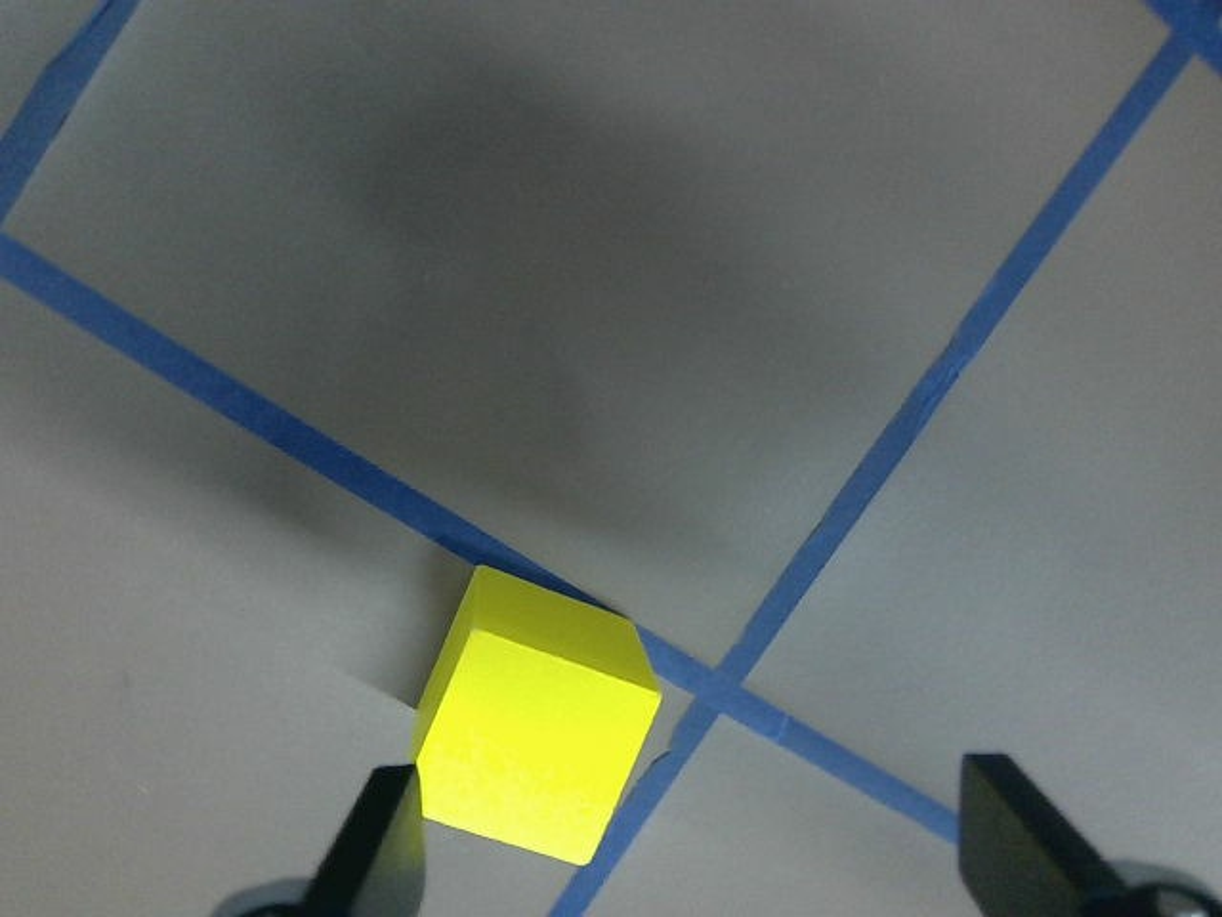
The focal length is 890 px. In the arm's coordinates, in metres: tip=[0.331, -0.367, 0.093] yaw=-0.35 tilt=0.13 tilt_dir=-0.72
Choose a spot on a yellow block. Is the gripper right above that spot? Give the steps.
Yellow block: pixel (541, 698)
Where the gripper would land: (639, 655)
Offset right in the image ≈ -0.024 m
Offset up in the image ≈ -0.004 m
Image right, in the arm's axes = (cos(yaw), sin(yaw)) = (cos(-0.35), sin(-0.35)) = (0.939, -0.343)
Image up, in the arm's axes = (-sin(yaw), cos(yaw)) = (0.343, 0.939)
Move = offset right × image right + offset up × image up = -0.024 × (0.939, -0.343) + (-0.004) × (0.343, 0.939) = (-0.024, 0.004) m
Target = tip + move = (0.331, -0.367) + (-0.024, 0.004) = (0.307, -0.363) m
Distance to move = √((-0.024)² + 0.004²) = 0.024 m
Lined up (within 0.02 m)? 0.024 ≥ 0.02, so no
